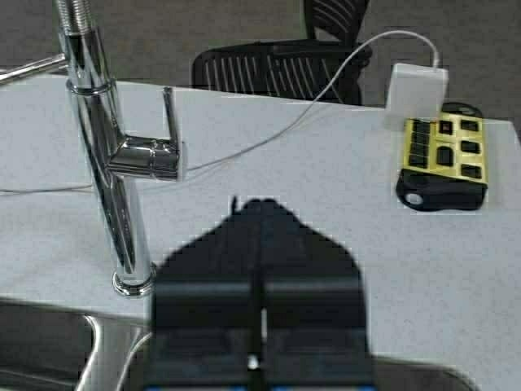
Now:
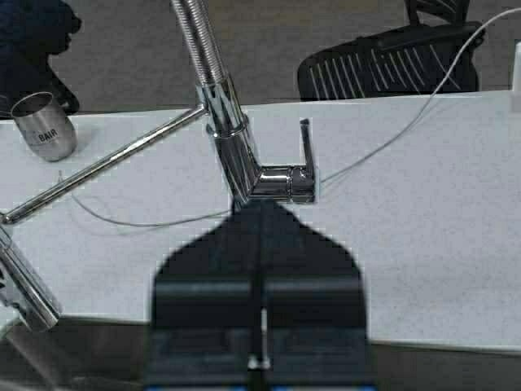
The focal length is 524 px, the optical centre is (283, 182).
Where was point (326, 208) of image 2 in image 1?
[196, 195]
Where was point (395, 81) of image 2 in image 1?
[286, 88]
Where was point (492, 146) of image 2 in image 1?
[363, 157]
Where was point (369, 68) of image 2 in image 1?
[264, 73]
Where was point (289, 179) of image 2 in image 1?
[152, 152]
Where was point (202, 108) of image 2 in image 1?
[63, 58]
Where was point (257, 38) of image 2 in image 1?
[158, 27]
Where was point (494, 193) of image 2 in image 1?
[359, 200]
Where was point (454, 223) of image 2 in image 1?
[318, 224]
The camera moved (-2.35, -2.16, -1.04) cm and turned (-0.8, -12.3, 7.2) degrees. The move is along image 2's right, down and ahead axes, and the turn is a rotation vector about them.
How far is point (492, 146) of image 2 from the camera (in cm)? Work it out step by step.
Same point in image 1: (363, 157)
Lens distortion: small
Corrected for the turn = (363, 157) rotated by (0.8, 12.3, -7.2) degrees = (479, 130)
Parallax in y = 130 − 146 = -16 px
Pixels from centre = 130 − 182 = -52 px
Depth = (focal length × move down − pixels from centre × move ahead) ÷ parallax = (524 × (-2.16) − (-52) × (-1.04)) ÷ (-16) = (-1131.84 − 54.08) ÷ (-16) = -1185.92 ÷ (-16) = 74.1 cm
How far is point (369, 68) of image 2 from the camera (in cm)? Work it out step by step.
Same point in image 1: (264, 73)
Lens distortion: small
Corrected for the turn = (264, 73) rotated by (0.8, 12.3, -7.2) degrees = (363, 60)
Parallax in y = 60 − 68 = -8 px, too small to triangulate
Depth ≈ 153.7 cm
